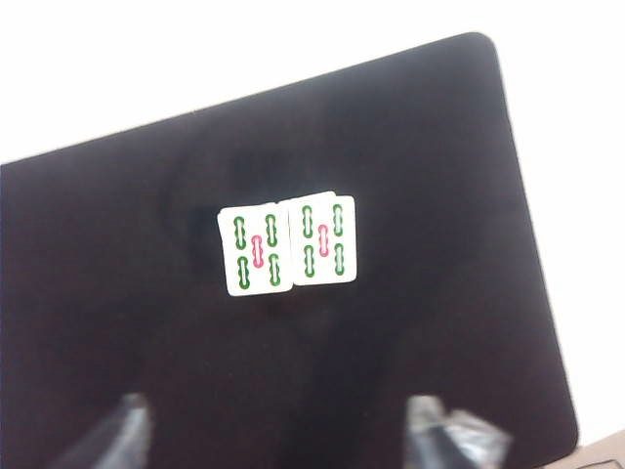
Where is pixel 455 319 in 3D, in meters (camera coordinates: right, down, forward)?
(0.087, 0.054, 0.288)

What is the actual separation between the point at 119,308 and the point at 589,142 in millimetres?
311

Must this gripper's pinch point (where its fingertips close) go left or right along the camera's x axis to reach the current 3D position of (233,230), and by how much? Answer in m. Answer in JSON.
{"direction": "left", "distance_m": 0.035}

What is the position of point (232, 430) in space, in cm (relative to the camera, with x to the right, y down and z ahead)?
(-5.5, 12.2, 27.8)

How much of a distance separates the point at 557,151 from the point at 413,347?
6.13 inches

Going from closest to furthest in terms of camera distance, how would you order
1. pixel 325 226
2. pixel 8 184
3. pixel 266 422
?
1. pixel 325 226
2. pixel 8 184
3. pixel 266 422

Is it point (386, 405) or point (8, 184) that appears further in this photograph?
point (386, 405)

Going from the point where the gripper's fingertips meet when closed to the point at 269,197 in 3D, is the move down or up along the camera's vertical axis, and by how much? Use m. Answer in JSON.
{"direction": "up", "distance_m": 0.061}

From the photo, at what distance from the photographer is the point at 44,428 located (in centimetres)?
26.5

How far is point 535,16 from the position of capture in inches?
10.76

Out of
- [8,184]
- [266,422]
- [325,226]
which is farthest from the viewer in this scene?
[266,422]

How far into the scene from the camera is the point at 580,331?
0.992 ft

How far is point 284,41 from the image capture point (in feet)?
0.85

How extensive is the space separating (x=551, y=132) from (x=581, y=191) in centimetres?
4.4

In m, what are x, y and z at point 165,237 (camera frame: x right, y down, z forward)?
(-0.091, 0.001, 0.261)

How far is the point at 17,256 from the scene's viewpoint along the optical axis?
0.830 feet

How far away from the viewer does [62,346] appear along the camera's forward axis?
0.26m

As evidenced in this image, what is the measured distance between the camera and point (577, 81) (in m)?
0.28

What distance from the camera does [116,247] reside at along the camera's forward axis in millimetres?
259

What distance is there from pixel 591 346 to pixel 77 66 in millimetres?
366

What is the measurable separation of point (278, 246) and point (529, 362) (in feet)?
0.63

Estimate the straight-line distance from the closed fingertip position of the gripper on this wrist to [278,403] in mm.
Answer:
198

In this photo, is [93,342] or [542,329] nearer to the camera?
[93,342]

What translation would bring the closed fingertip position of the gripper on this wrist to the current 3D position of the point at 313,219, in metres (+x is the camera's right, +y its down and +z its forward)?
(0.006, -0.046, 0.131)

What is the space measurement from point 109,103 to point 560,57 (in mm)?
272

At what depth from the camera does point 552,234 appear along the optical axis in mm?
292

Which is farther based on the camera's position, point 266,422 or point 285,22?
point 266,422
